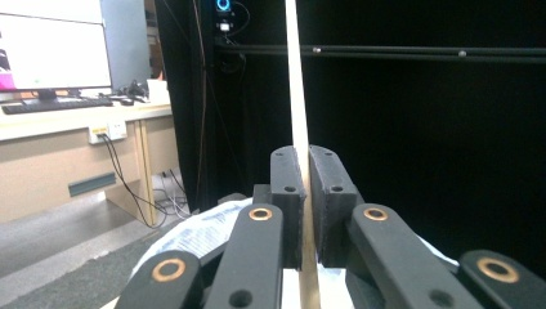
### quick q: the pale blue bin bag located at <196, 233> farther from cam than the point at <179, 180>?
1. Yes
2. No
2

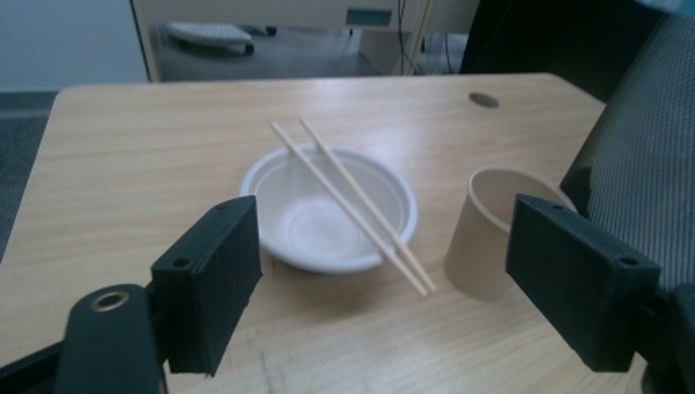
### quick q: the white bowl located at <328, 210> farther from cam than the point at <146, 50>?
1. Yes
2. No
2

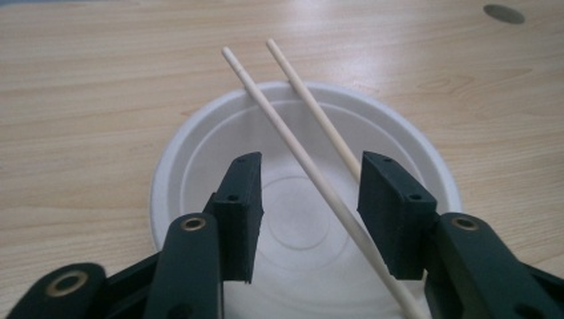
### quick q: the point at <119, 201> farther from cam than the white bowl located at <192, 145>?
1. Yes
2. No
1

